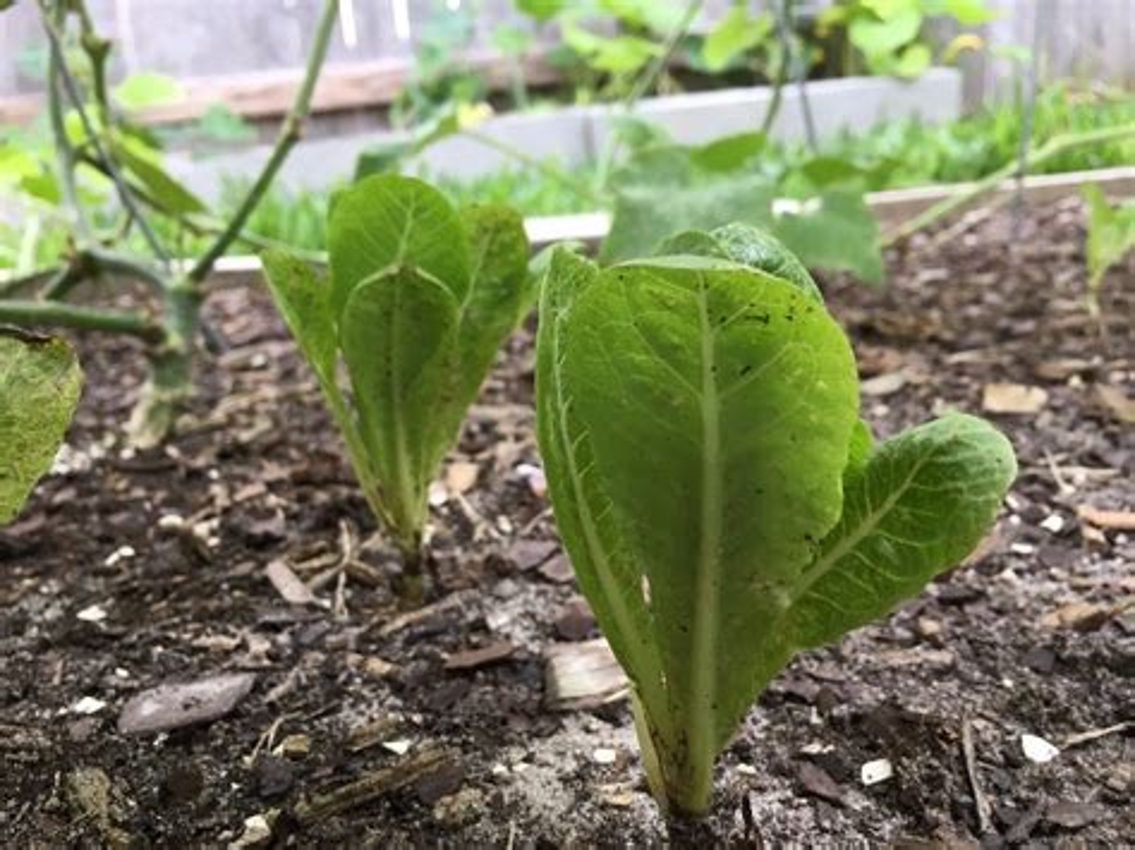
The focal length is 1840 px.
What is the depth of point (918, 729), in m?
0.456
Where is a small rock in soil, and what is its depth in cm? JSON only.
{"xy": [183, 705], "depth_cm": 47.6}
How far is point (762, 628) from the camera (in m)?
0.391
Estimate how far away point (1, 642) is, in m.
0.513
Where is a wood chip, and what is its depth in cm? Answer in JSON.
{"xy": [372, 786], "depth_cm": 44.0}
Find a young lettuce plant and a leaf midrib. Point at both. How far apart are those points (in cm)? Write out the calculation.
Young lettuce plant: at (733, 484), depth ≈ 37.5 cm
Leaf midrib: at (707, 549), depth ≈ 38.3 cm
Difference in the image plane ≈ 1.5 cm
Depth difference = 38.3 − 37.5 = 0.8 cm
Straight-line distance = √(difference in the image plane² + depth difference²) = √(1.5² + 0.8²) = 1.7 cm
